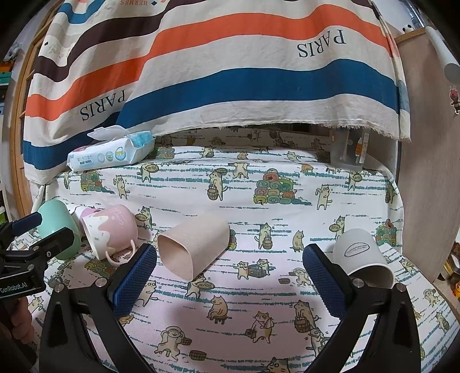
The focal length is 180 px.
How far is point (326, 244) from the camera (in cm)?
30.3
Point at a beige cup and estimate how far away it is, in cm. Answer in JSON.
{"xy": [192, 246], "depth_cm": 21.8}
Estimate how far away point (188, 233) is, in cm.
23.6
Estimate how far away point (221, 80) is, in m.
0.279
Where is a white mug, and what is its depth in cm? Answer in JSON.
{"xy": [362, 258], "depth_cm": 15.4}
